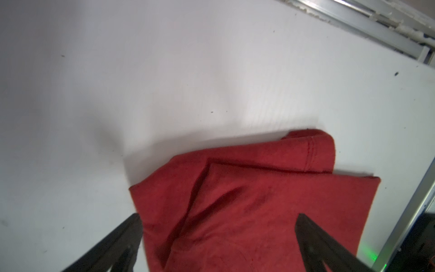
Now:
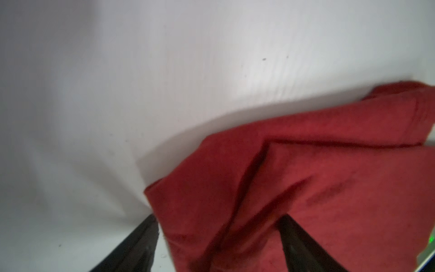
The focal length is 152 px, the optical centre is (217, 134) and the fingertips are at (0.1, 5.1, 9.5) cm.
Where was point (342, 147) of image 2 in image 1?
[258, 169]
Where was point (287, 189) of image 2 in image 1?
[223, 194]
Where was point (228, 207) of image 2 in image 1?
[184, 205]
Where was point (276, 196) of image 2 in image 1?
[216, 199]
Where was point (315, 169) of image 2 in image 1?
[240, 182]
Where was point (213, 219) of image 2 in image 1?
[174, 213]
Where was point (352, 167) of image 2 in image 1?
[267, 184]
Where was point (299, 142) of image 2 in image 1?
[229, 164]
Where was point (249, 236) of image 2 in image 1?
[197, 227]
